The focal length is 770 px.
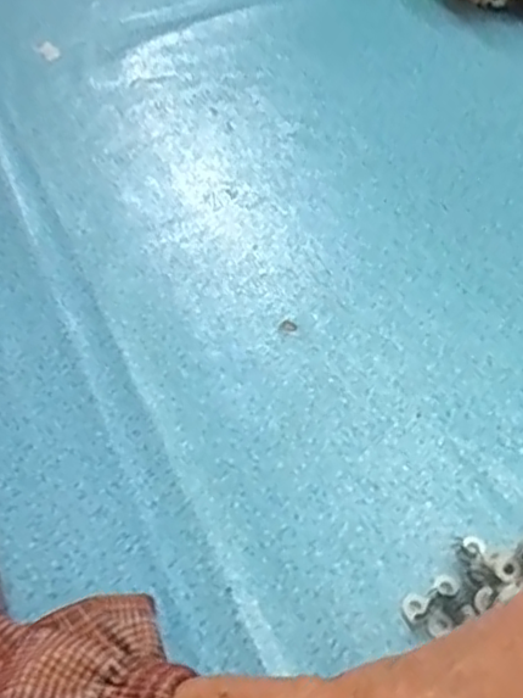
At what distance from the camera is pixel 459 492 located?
1.180 ft

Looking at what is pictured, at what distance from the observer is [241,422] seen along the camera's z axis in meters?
0.398

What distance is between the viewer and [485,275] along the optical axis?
1.496 feet

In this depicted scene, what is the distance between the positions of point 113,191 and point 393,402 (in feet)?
0.856

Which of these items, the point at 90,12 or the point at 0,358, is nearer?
the point at 0,358

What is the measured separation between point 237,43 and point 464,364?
392mm

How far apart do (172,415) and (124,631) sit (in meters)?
0.139

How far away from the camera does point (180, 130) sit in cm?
57.9

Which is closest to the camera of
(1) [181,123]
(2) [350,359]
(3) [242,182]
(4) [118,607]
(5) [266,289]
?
(4) [118,607]

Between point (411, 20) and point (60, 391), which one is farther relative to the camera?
point (411, 20)

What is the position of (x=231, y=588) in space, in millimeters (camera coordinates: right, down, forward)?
(-13, 106, 337)

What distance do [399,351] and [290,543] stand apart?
0.426 feet

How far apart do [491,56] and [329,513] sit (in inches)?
17.48

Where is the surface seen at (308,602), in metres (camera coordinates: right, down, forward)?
(0.020, 0.110, 0.332)

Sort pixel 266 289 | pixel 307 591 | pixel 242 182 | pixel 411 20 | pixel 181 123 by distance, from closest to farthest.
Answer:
pixel 307 591 → pixel 266 289 → pixel 242 182 → pixel 181 123 → pixel 411 20

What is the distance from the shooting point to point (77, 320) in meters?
0.456

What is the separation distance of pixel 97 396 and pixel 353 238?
0.622 ft

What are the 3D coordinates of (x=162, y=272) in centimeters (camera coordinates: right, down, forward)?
(-6.1, -4.7, 47.9)

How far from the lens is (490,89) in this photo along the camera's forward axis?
0.592 metres

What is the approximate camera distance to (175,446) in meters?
0.391

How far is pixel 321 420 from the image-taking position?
0.395 m

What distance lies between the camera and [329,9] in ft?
2.320

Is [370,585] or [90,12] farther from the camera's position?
[90,12]
